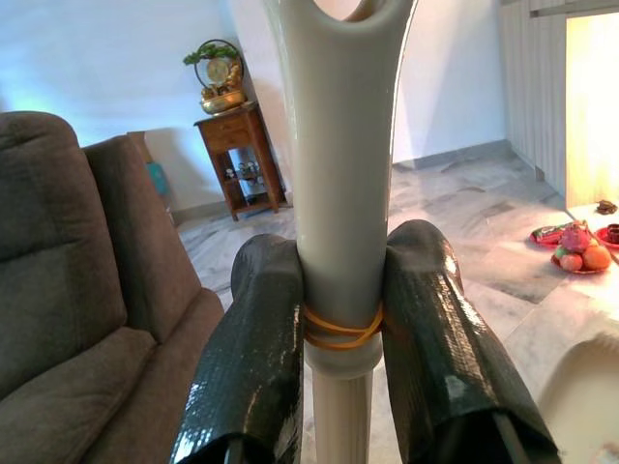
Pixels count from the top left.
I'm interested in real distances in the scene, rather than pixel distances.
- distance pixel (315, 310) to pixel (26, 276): 85.8 cm
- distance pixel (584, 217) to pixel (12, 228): 184.9 cm
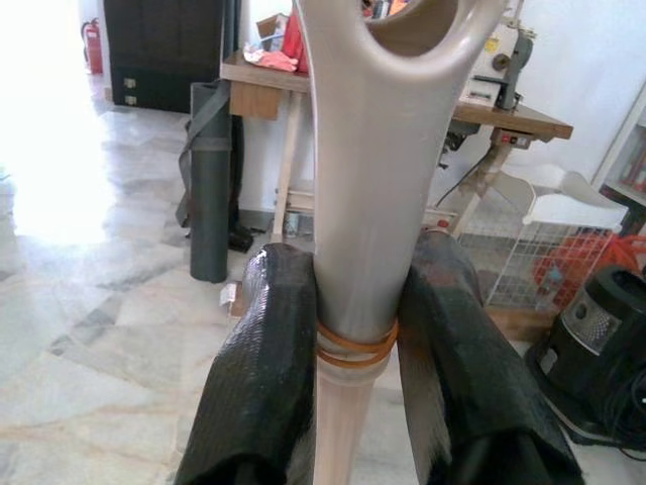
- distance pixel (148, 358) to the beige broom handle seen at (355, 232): 116.5 cm
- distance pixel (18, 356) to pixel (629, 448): 154.0 cm
